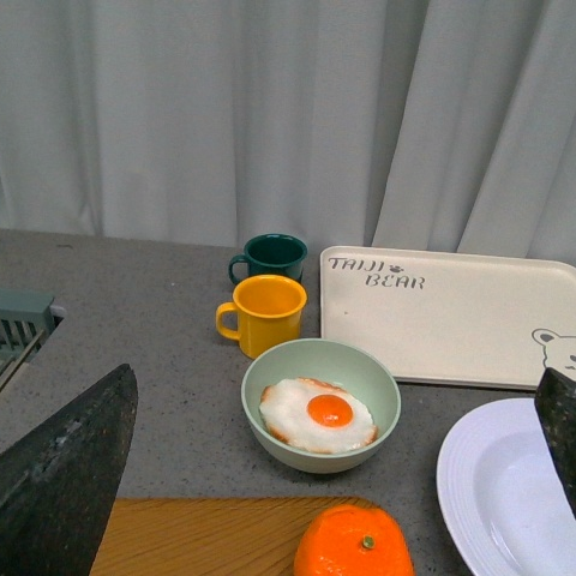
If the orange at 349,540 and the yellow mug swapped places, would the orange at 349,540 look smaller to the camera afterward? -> Yes.
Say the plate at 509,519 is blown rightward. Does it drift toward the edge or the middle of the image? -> The edge.
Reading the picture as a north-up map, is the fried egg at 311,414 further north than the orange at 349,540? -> Yes.
